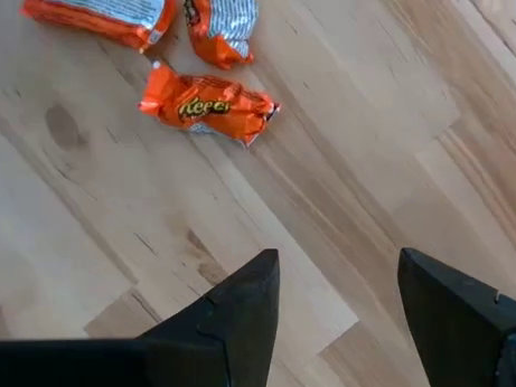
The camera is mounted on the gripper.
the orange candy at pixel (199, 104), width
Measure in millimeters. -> 31
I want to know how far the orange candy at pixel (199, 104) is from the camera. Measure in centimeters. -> 20.0
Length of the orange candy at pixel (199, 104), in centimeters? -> 7.1
